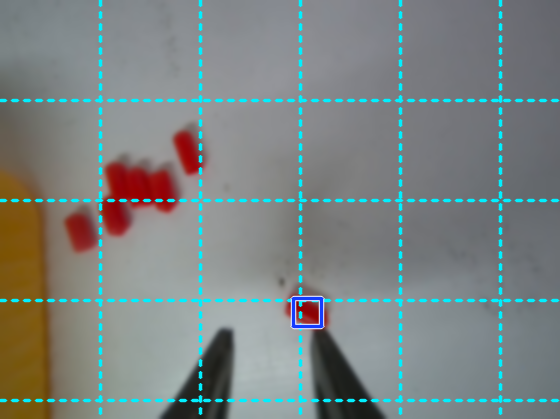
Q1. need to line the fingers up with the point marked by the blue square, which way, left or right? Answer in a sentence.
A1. Relative to my fingers, the point marked by the blue square is on my right.

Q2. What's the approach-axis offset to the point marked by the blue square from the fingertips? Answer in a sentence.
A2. The forward distance from the fingertips along the gripper's pointing direction to the point marked by the blue square is 3.3 cm.

